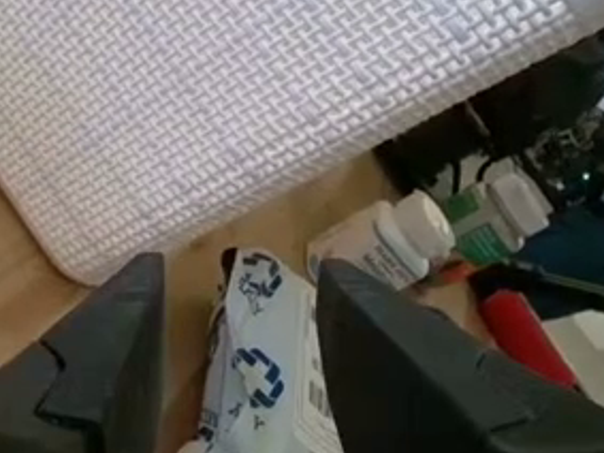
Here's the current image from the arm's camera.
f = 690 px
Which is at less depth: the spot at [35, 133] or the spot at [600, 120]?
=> The spot at [35, 133].
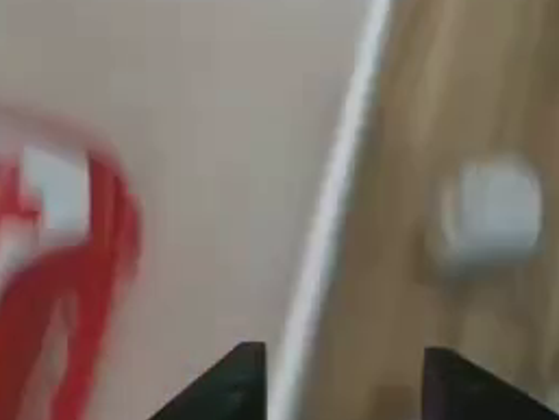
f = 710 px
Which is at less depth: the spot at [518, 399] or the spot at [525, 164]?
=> The spot at [518, 399].
